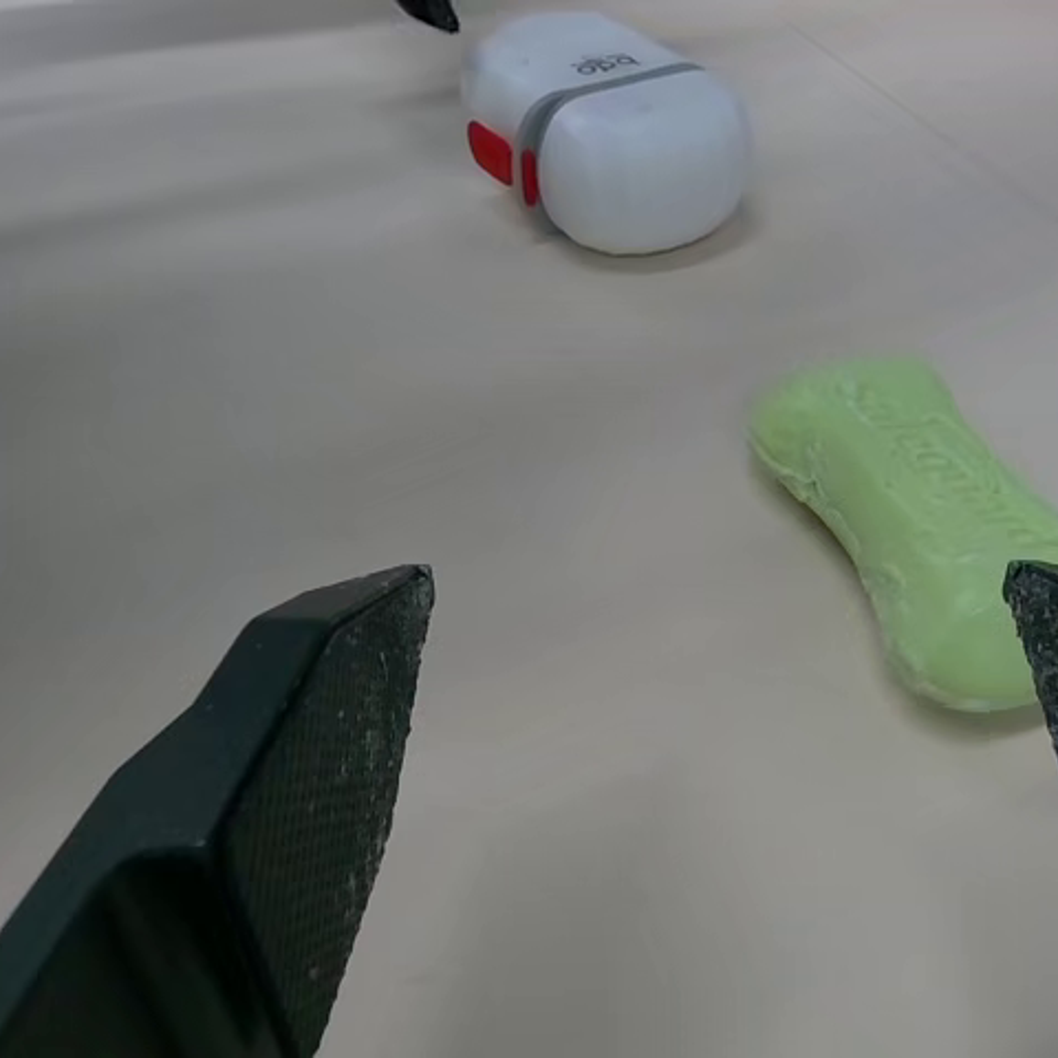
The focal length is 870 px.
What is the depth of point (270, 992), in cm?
6.2
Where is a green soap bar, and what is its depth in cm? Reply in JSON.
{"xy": [869, 439], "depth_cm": 17.4}
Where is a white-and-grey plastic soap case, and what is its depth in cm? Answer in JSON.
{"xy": [616, 137], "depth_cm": 23.7}
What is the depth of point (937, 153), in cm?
30.9
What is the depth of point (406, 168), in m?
0.29
